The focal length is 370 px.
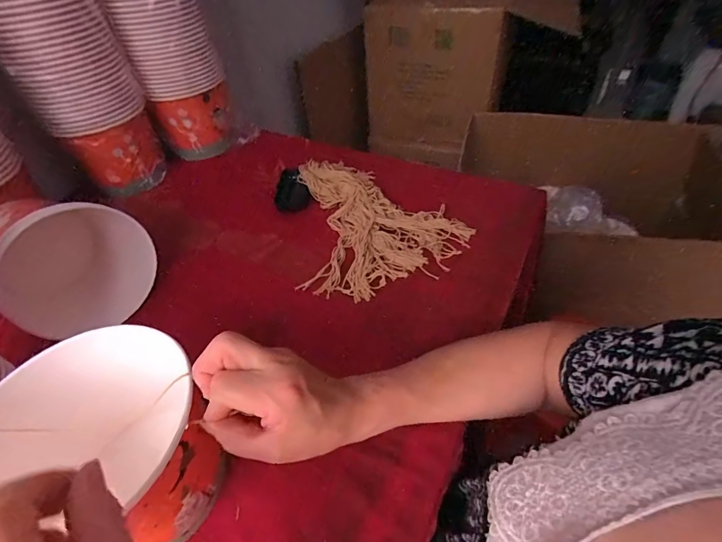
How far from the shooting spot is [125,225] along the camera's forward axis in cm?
47.5

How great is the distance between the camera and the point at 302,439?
0.867 feet

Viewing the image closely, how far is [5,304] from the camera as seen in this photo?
15.86 inches

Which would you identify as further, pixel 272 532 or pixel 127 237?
pixel 127 237

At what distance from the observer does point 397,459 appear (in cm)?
35.5

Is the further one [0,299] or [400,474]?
[0,299]

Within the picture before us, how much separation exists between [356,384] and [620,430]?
7.31 inches

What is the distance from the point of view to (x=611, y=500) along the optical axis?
0.20 meters

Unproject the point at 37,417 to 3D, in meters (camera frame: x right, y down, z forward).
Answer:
(-0.246, 0.112, 0.285)

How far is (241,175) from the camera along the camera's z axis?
84.9cm

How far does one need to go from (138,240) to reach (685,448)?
559 mm

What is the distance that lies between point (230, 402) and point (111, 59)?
63.5 centimetres

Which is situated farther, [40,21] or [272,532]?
[40,21]

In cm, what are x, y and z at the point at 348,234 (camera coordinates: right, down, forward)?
(-2.0, -5.6, 58.4)

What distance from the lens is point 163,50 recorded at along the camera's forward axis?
649mm

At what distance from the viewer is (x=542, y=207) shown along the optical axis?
0.67 m

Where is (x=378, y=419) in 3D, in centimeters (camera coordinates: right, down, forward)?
(1.4, 12.0, 30.2)

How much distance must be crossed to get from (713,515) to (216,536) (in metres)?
0.34

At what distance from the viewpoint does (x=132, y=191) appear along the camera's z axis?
2.376ft

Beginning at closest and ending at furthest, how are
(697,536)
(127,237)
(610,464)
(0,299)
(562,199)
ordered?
(697,536)
(610,464)
(0,299)
(127,237)
(562,199)

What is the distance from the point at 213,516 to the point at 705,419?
0.37m

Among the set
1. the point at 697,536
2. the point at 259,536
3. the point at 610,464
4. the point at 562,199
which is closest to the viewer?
the point at 697,536

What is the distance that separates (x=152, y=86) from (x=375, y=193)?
1.477 ft
